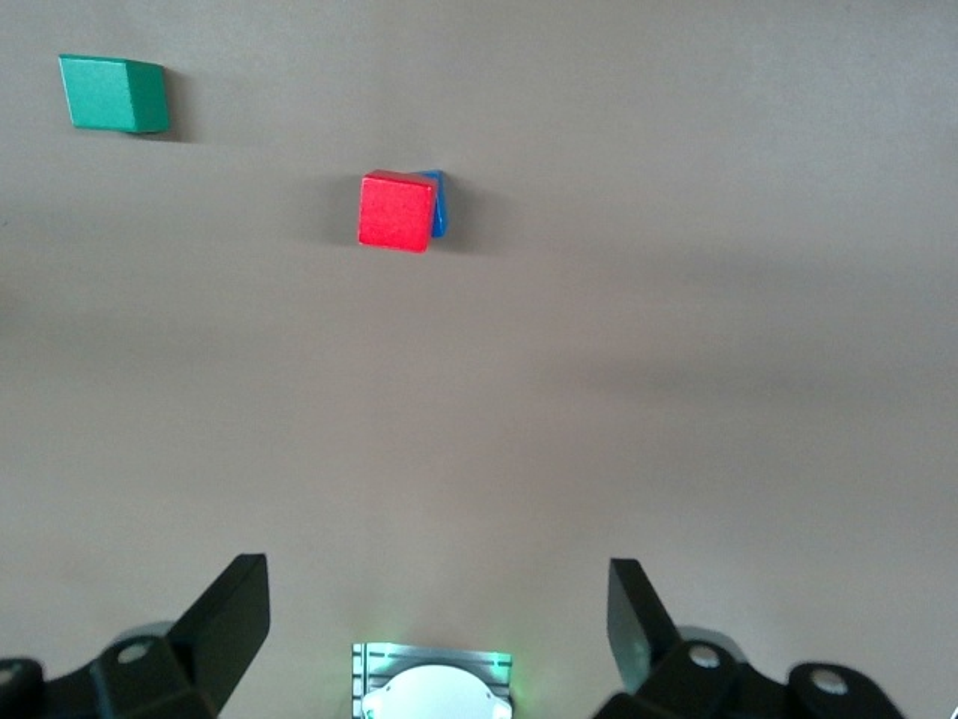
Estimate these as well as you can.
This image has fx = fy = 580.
Input: Would a gripper entering from the right border of the photo reach the green cube near <114, 93> sooner than one entering from the left border?
Output: no
Input: Which side of the green cube near <114, 93> is the red block near <397, 201> not on, right or left?
Output: left
